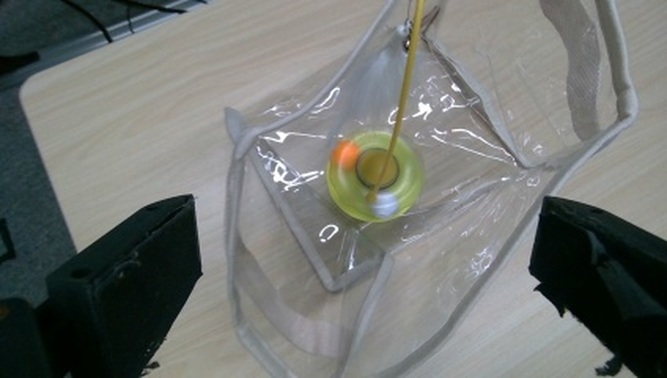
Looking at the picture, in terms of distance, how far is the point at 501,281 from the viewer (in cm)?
33.4

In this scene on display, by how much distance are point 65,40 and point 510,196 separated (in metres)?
1.363

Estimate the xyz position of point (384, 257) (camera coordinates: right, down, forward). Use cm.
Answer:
(4.8, 6.4, 32.2)

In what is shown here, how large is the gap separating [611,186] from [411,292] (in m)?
0.247

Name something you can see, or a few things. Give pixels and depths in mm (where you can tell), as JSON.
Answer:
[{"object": "bag", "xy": [236, 205]}, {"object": "orange ball", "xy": [343, 155], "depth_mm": 295}, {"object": "thin yellow stick", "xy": [409, 77]}, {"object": "yellow ring", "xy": [376, 174]}]

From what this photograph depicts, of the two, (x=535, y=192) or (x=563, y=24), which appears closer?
(x=563, y=24)

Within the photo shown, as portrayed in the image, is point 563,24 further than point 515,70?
No

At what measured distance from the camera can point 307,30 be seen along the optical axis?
0.394m

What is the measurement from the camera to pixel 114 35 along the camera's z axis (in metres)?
1.093

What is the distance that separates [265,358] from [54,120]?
344 mm

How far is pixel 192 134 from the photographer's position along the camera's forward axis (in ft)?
1.176

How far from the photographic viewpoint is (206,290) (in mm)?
321

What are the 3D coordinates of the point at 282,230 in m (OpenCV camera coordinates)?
(-0.050, 0.041, 0.336)

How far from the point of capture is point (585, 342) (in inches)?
12.74

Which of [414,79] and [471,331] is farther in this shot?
[414,79]

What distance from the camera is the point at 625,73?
6.43 inches

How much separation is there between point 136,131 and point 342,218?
234mm

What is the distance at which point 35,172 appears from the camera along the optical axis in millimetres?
980
